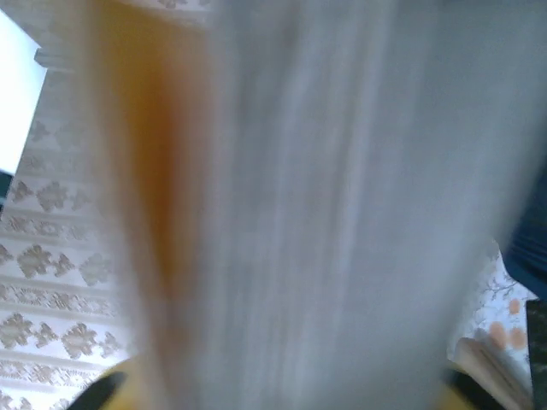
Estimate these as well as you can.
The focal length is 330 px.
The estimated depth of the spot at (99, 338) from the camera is 64.1 centimeters.
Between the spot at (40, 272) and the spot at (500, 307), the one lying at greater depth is the spot at (40, 272).
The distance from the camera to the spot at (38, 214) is 68.1 centimeters.
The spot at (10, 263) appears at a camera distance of 65.6 centimeters.
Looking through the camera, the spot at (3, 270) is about 65.2 centimeters away.
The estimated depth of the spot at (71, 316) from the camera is 64.6 centimeters.
